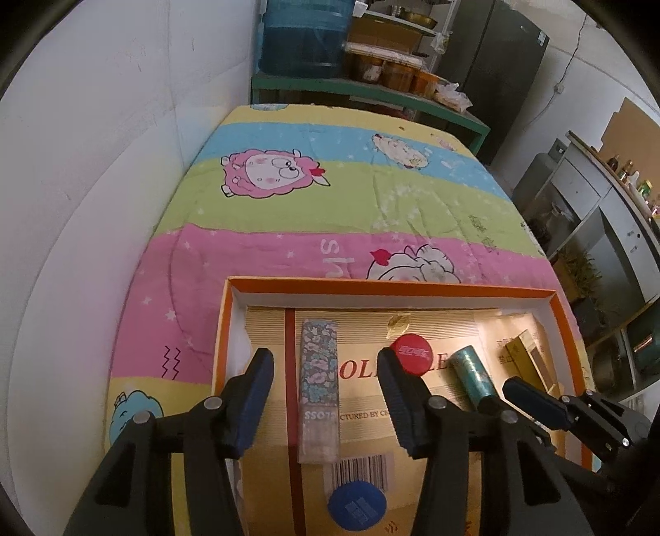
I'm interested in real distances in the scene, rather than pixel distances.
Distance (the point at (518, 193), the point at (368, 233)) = 1734 millimetres
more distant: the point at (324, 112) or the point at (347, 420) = the point at (324, 112)
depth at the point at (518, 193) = 1262 millimetres
